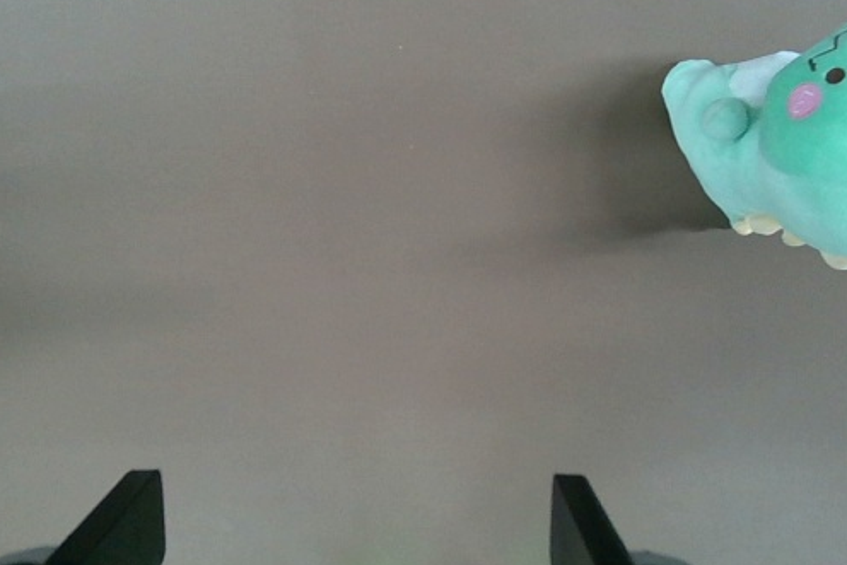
Check the distance from my fingertips to the plush. Tell me briefly.
Answer:
Straight-line range from the fingertips to the plush: 290mm.
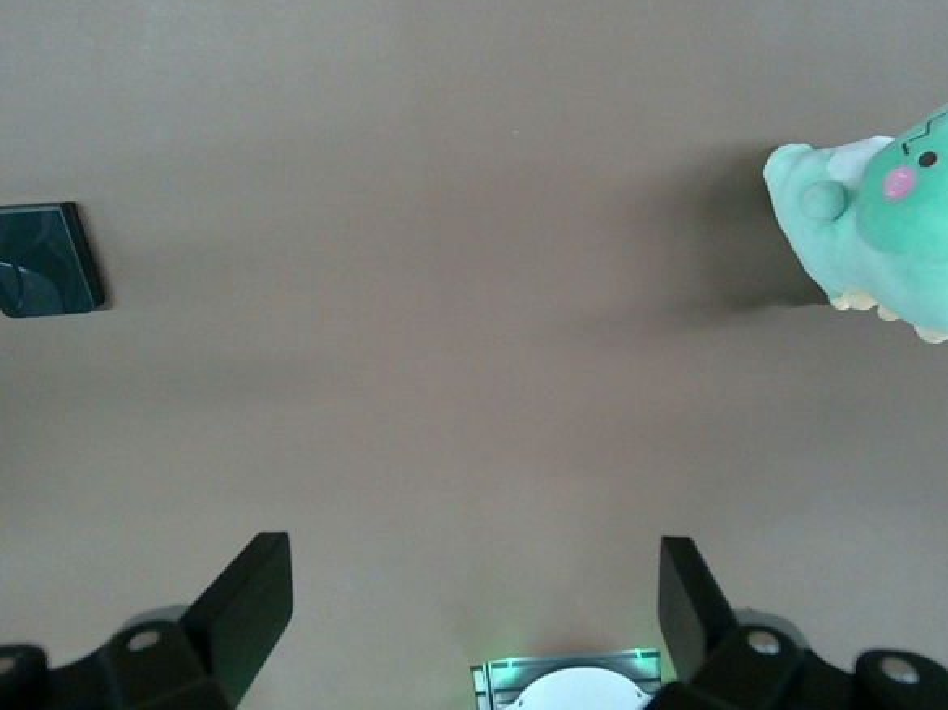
Check the distance from my fingertips to the plush. Tell me briefly.
Answer:
Straight-line range from the fingertips to the plush: 290mm.
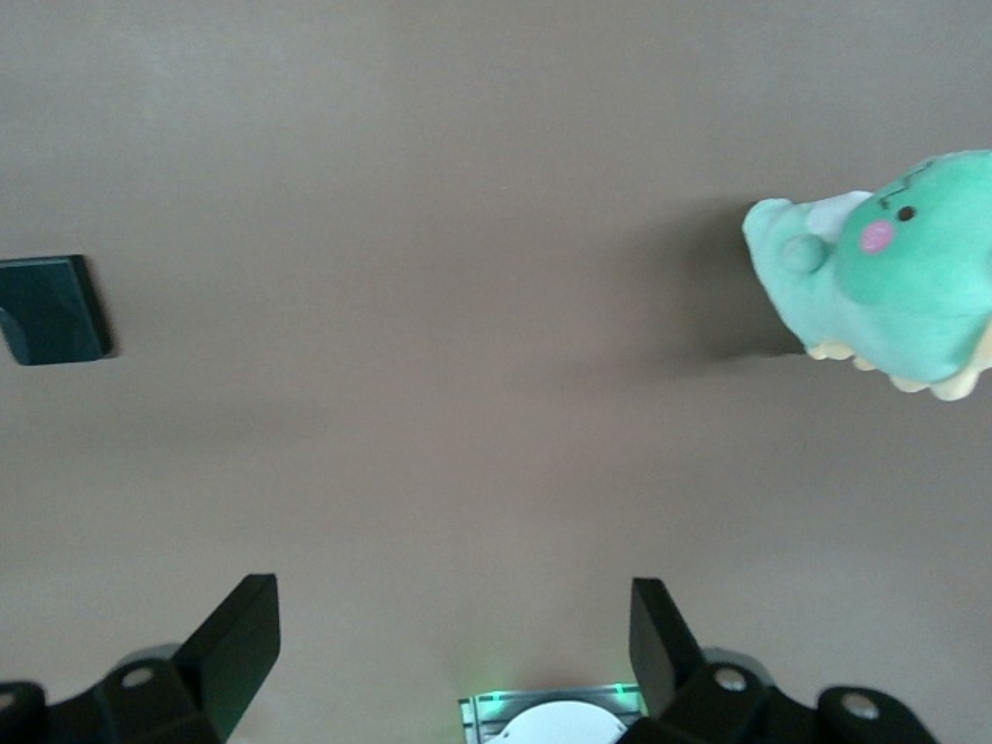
Check the distance from my fingertips to the plush. Tell me briefly.
Answer:
Straight-line range from the fingertips to the plush: 294mm.
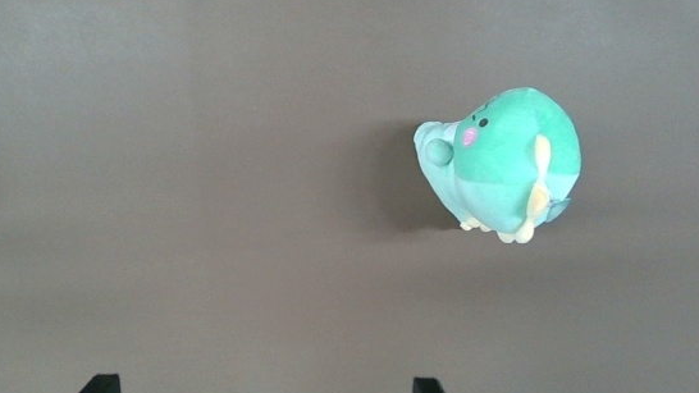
Check the distance from my fingertips to the plush. Tell me briefly.
Answer:
Straight-line range from the fingertips to the plush: 314mm.
